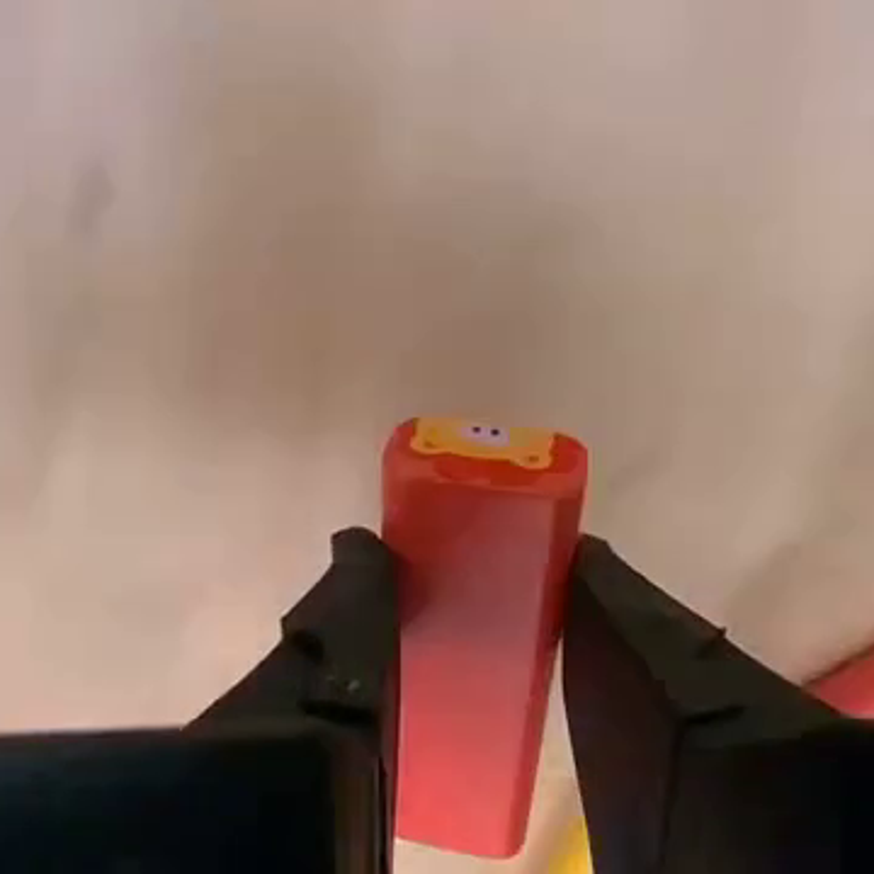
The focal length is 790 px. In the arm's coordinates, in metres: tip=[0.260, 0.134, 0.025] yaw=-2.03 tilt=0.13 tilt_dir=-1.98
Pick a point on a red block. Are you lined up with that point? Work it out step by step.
Red block: pixel (486, 484)
Where the gripper would land: (491, 581)
Error right in the image ≈ -0.003 m
Error up in the image ≈ 0.018 m
Image right, in the arm's axes = (cos(yaw), sin(yaw)) = (cos(-2.03), sin(-2.03)) = (-0.443, -0.896)
Image up, in the arm's axes = (-sin(yaw), cos(yaw)) = (0.896, -0.443)
Move = error right × image right + error up × image up = -0.003 × (-0.443, -0.896) + 0.018 × (0.896, -0.443) = (0.017, -0.005) m
New position = tip + move = (0.260, 0.134) + (0.017, -0.005) = (0.277, 0.129) m
Distance to move = √(0.017² + (-0.005)²) = 0.018 m
Lined up (within 0.02 m)? 0.018 < 0.02, so yes
